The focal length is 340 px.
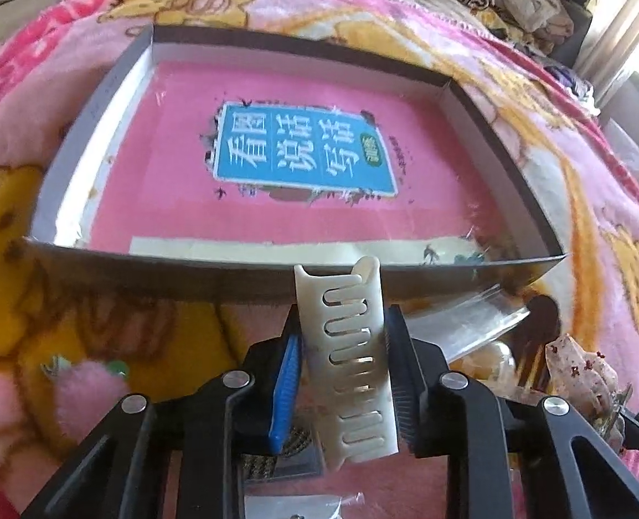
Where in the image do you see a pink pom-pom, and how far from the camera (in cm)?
(84, 391), 9.6 cm

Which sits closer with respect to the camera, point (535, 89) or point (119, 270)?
point (119, 270)

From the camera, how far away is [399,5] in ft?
1.746

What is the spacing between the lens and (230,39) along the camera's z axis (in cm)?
24.4

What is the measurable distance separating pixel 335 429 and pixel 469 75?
500 millimetres

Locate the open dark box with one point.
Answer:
(284, 269)

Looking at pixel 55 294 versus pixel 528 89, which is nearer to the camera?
pixel 55 294

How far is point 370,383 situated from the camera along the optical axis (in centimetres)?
10.3

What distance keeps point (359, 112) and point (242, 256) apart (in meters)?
0.173

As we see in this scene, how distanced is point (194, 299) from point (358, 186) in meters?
0.127

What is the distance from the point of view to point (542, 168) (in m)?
0.321

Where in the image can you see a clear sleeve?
(472, 325)

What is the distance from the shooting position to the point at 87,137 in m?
0.154

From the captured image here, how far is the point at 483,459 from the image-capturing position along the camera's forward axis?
50mm

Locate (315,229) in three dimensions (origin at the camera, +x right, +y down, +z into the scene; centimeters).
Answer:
(-0.2, -1.7, 19.3)

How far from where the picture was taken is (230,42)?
0.806 ft

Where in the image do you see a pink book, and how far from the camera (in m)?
(305, 159), 0.220 m

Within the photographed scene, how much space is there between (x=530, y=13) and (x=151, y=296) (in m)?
1.862

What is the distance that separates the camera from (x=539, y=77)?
53.7cm

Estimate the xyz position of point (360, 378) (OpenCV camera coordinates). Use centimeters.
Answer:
(1.2, 3.8, 10.3)

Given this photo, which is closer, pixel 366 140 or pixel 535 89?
pixel 366 140
